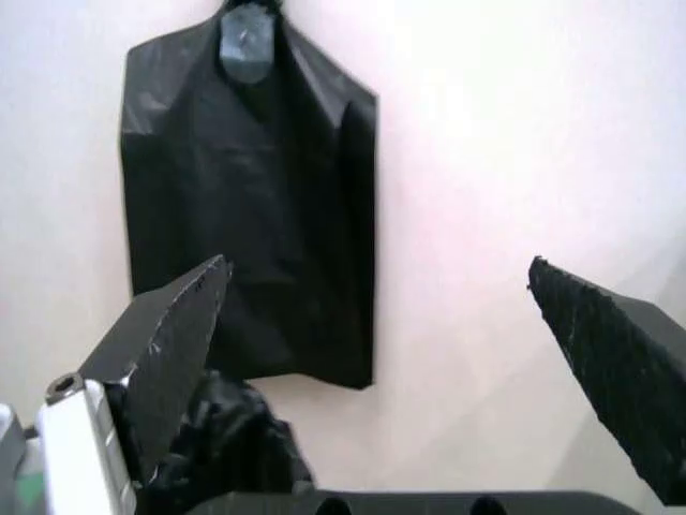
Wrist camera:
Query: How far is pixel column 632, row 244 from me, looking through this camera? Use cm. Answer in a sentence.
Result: From the viewpoint of this photo, pixel column 632, row 244 is 44.0 centimetres away.
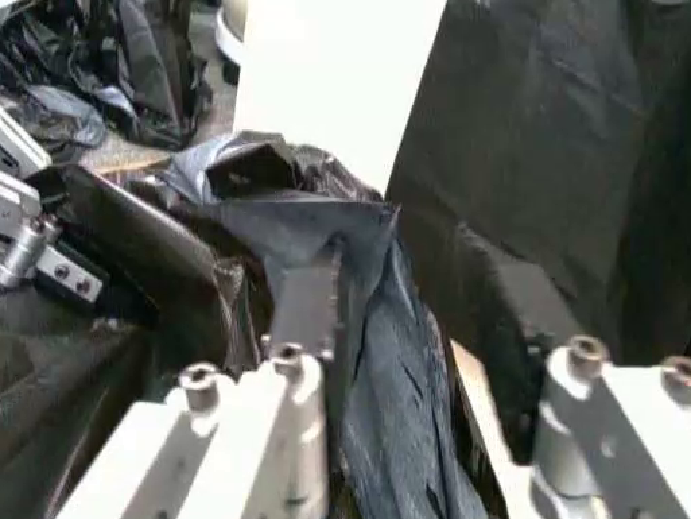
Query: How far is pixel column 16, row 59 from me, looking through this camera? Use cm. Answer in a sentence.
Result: From the viewpoint of this photo, pixel column 16, row 59 is 87.9 centimetres away.
